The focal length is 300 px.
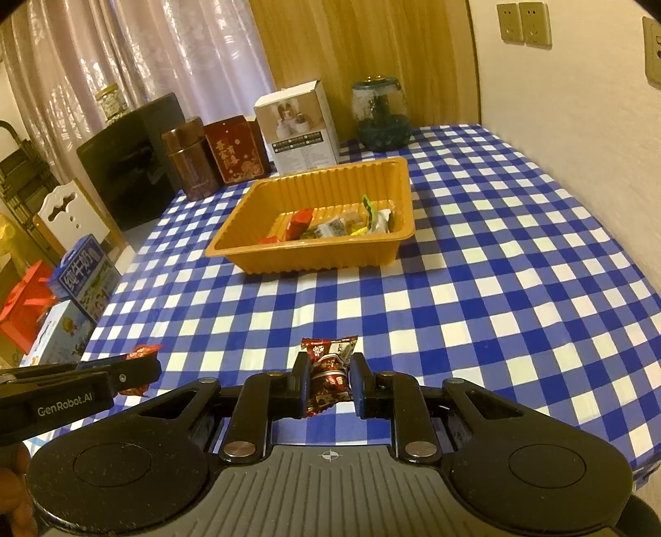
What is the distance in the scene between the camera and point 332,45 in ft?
1.819

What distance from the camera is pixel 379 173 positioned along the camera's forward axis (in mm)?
473

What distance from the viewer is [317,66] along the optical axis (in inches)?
23.25

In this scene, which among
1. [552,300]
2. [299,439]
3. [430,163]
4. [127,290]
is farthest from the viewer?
[430,163]

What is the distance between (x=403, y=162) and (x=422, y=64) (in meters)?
0.387

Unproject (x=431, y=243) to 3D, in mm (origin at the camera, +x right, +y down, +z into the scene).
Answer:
(136, -58, 399)

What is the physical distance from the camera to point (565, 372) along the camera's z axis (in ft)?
0.734

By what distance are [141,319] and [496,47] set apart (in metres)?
0.880

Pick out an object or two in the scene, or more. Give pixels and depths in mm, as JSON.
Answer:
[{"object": "dark red snack packet", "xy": [329, 370], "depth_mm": 125}]

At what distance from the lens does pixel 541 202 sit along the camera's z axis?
406 millimetres

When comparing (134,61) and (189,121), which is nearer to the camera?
(189,121)

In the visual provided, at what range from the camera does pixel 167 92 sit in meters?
1.257

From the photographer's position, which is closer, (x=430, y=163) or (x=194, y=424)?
(x=194, y=424)

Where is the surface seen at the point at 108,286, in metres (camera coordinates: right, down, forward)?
(-0.767, 0.001, 0.870)

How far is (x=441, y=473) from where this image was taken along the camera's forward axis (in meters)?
0.051

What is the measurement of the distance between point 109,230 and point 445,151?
162.3 centimetres

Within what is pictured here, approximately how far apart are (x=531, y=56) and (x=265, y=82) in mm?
1277

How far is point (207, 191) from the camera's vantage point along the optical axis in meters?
0.689
